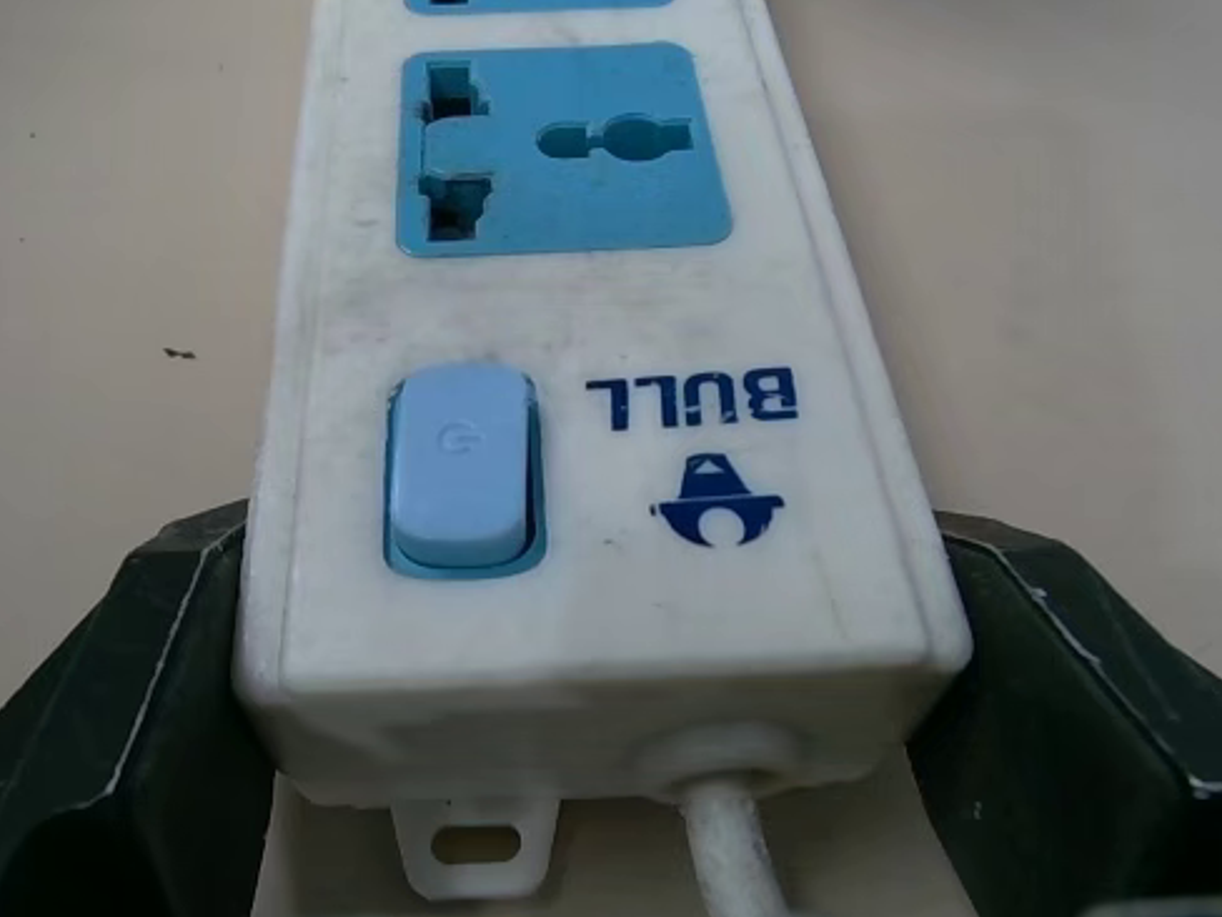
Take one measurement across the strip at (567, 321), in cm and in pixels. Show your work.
Physical size: about 5.4 cm
Edges: (266, 420), (840, 233)
Size in the image = sqrt((840 - 266)^2 + (420 - 233)^2) = 604 px
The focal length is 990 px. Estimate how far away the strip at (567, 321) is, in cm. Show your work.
Distance from the camera = focal length * physical size / size in the image = 990 * 5.4 / 604 = 8.9 cm
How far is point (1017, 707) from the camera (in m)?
0.07
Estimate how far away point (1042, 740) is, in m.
0.07
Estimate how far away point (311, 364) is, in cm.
8.4
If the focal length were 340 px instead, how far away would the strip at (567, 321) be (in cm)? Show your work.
Distance from the camera = focal length * physical size / size in the image = 340 * 5.4 / 604 = 3.0 cm
